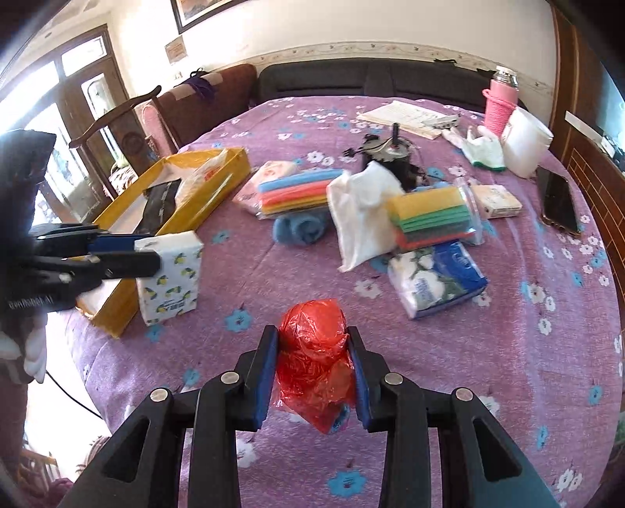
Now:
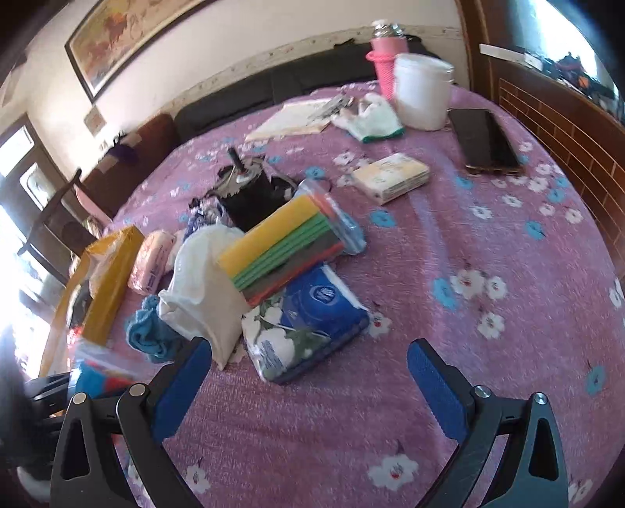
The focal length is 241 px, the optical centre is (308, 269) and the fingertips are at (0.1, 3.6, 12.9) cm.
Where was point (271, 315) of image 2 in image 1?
[425, 261]
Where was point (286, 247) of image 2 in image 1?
[442, 217]
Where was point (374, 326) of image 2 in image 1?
[480, 298]
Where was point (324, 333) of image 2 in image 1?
[462, 287]
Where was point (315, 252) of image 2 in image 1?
[457, 230]
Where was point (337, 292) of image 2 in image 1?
[469, 263]
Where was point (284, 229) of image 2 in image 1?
[442, 204]
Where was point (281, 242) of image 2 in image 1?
[439, 212]
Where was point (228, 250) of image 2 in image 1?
[400, 199]
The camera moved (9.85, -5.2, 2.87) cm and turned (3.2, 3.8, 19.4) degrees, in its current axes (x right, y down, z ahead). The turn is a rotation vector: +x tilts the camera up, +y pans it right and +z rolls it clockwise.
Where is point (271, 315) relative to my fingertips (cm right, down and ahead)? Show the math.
In image 1: (425, 261)
Lens distortion: too large to triangulate
Depth by eye ≈ 14.9 cm
Right of the camera = (x - centre x) × depth / focal length = (271 - 308) × 14.9 / 241 = -2.3 cm
Down from the camera = (y - centre y) × depth / focal length = (315 - 269) × 14.9 / 241 = 2.8 cm
Offset = (right, down, depth) - fingertips = (-2.3, 2.8, 14.9) - (0.1, 3.6, 12.9) = (-2.4, -0.8, 2.0) cm
Between the fingers? no
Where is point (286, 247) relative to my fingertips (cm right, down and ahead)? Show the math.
In image 1: (442, 217)
Lens distortion: too large to triangulate
Depth by eye ≈ 16.3 cm
Right of the camera = (x - centre x) × depth / focal length = (286 - 308) × 16.3 / 241 = -1.5 cm
Down from the camera = (y - centre y) × depth / focal length = (247 - 269) × 16.3 / 241 = -1.5 cm
Offset = (right, down, depth) - fingertips = (-1.5, -1.5, 16.3) - (0.1, 3.6, 12.9) = (-1.6, -5.1, 3.4) cm
Between the fingers? no
